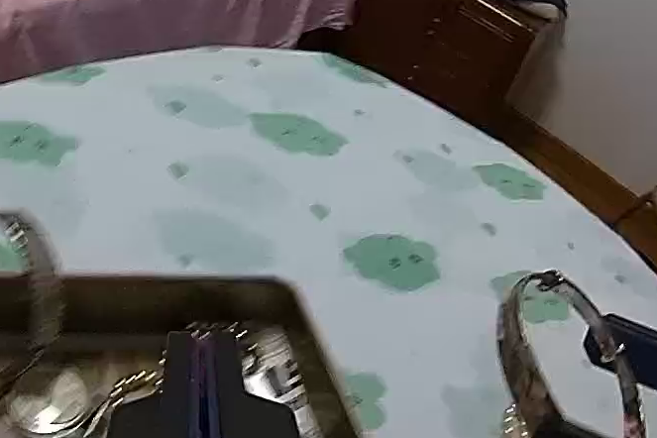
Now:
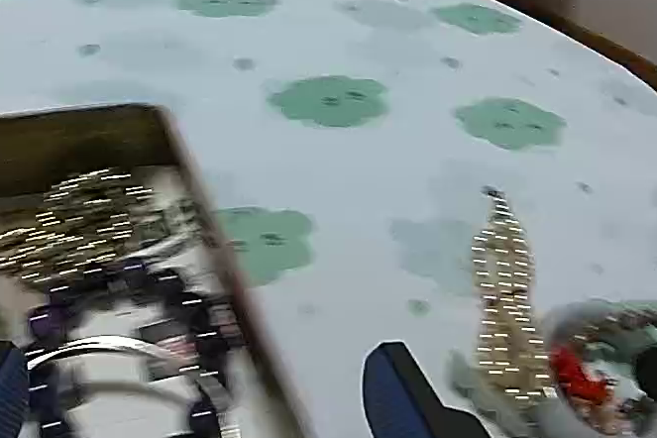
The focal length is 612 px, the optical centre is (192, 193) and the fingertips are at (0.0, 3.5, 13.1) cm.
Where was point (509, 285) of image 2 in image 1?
out of view
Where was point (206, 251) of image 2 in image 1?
[312, 412]
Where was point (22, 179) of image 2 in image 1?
[141, 319]
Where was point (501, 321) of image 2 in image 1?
out of view
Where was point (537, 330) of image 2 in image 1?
out of view
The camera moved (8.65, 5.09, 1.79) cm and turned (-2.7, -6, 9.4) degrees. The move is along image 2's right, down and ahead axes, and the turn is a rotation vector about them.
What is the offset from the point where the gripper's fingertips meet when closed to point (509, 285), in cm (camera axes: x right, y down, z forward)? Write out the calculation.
Same point in image 1: out of view, so can't triangulate
Estimated depth ≈ 22.3 cm
Right of the camera ≈ 12.9 cm
Down from the camera ≈ 3.8 cm
From the fingertips = (right, down, depth) - fingertips = (12.9, 3.8, 22.3) - (0.0, 3.5, 13.1) = (12.9, 0.3, 9.2) cm
If I closed now, would that point be between the fingertips? no
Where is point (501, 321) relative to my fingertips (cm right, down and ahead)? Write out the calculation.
Same point in image 1: out of view, so can't triangulate
Estimated depth ≈ 20.6 cm
Right of the camera ≈ 11.7 cm
Down from the camera ≈ 4.8 cm
From the fingertips = (right, down, depth) - fingertips = (11.7, 4.8, 20.6) - (0.0, 3.5, 13.1) = (11.7, 1.3, 7.5) cm
If I closed now, would that point be between the fingertips? no
